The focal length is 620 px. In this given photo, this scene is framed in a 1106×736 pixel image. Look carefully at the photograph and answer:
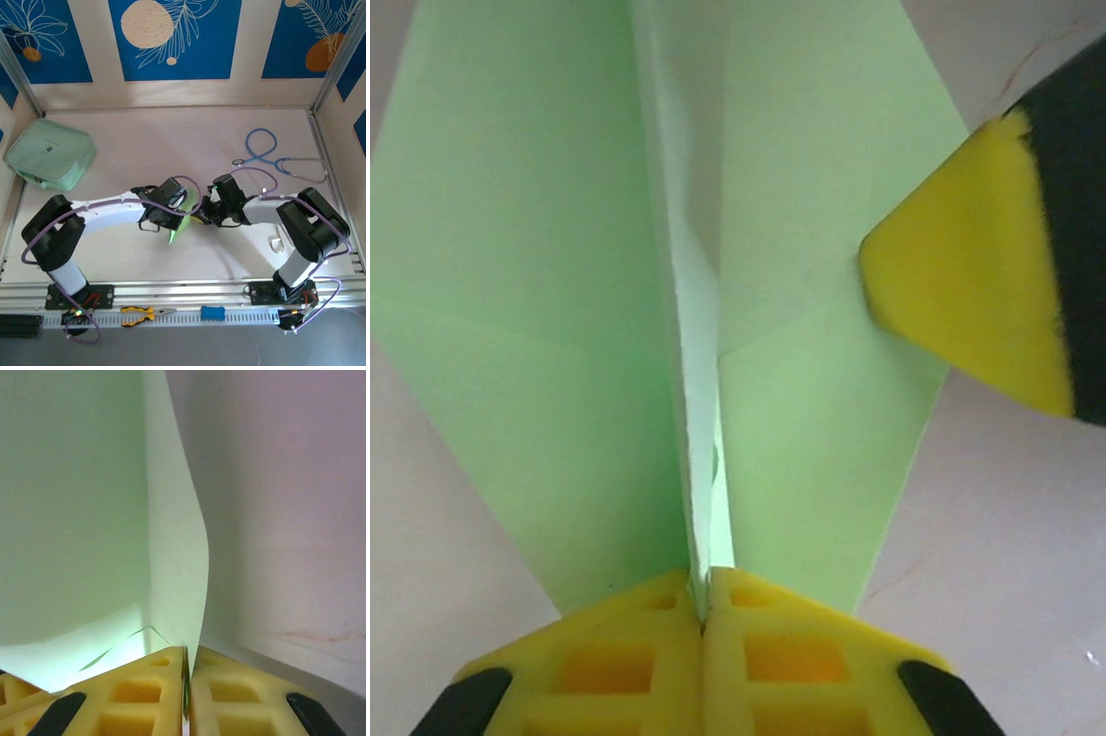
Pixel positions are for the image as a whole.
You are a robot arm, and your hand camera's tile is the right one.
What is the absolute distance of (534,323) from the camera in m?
0.107

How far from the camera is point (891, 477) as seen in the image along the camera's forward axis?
129 mm

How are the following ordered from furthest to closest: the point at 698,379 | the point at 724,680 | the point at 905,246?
the point at 698,379
the point at 905,246
the point at 724,680

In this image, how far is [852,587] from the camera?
13.0 cm

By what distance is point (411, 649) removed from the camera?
0.360 feet

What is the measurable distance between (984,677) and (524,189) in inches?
5.58

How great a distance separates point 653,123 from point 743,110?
1.7 centimetres

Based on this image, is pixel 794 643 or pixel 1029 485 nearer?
pixel 794 643

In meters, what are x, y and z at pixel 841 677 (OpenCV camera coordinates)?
(0.011, 0.033, 0.067)

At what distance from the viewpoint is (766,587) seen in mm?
83

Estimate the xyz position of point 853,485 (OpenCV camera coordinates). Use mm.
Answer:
(23, 24, 127)

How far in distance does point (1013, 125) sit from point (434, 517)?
0.107m

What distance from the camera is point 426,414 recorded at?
10.5 cm

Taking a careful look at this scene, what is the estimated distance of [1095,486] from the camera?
143 mm

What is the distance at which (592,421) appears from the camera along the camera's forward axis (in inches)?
4.35

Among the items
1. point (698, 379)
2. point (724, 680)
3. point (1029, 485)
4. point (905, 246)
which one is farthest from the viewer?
point (1029, 485)

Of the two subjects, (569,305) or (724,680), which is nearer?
(724,680)

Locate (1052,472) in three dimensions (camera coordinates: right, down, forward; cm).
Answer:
(6.8, 2.3, 13.9)

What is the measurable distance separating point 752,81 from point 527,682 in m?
0.100

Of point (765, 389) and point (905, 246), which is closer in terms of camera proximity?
point (905, 246)

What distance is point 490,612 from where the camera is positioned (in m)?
0.112

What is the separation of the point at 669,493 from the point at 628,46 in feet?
0.258

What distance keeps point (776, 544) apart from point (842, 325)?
45 mm
